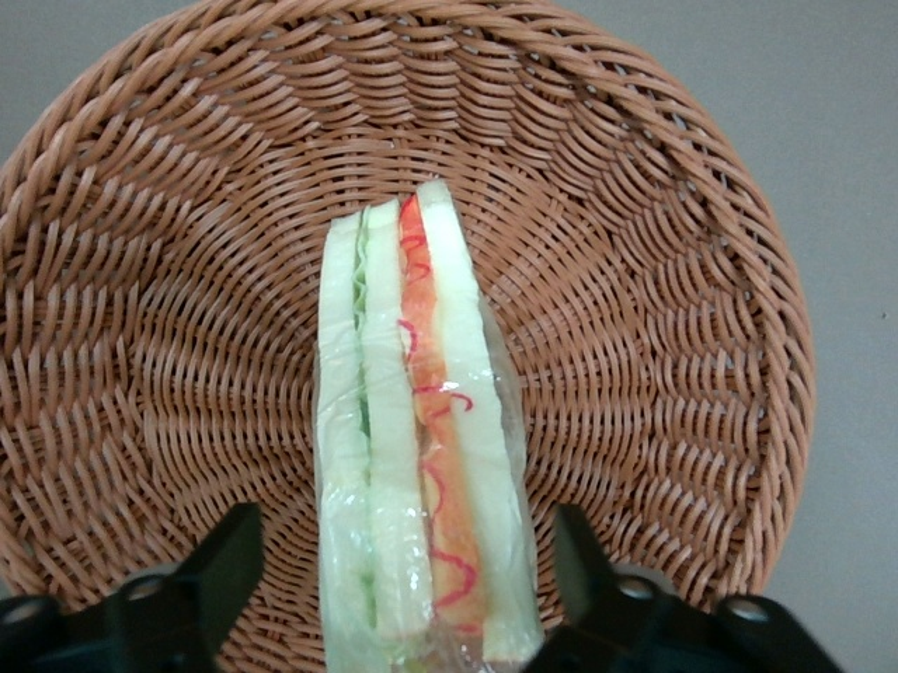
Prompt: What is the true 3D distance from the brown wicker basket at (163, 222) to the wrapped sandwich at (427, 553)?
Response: Around 6.6 inches.

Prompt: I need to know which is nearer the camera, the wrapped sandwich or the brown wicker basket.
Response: The wrapped sandwich.

